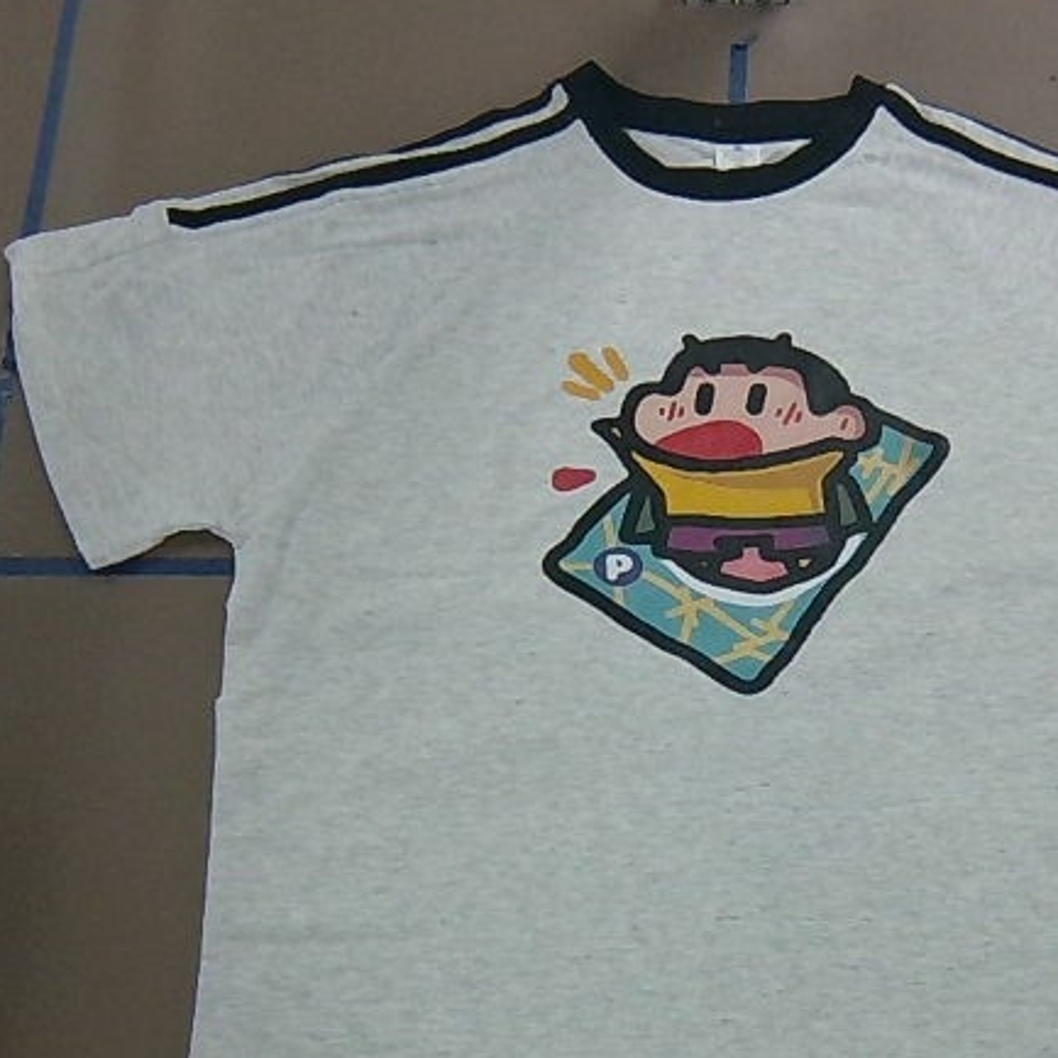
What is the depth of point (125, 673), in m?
0.869
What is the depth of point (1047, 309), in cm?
95.0
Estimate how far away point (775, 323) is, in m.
0.944
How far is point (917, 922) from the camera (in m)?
0.826
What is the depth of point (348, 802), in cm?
84.9
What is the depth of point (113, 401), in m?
0.926
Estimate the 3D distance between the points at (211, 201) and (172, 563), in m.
0.228
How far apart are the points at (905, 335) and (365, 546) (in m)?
0.316
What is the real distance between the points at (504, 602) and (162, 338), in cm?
25.3
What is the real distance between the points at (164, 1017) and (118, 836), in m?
0.097
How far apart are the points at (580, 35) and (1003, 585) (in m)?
0.435
